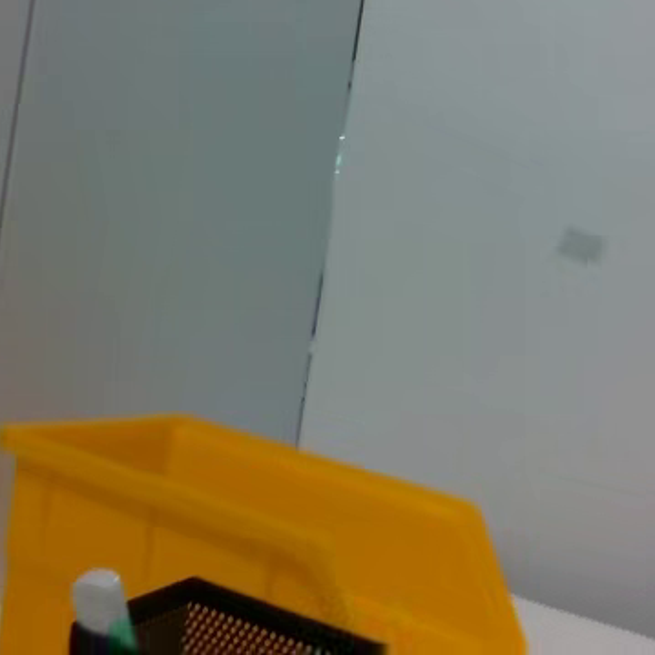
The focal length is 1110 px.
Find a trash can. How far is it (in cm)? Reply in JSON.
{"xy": [234, 526], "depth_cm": 44.8}
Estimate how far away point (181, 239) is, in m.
0.752
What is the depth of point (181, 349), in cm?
77.0
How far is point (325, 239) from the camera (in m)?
0.944
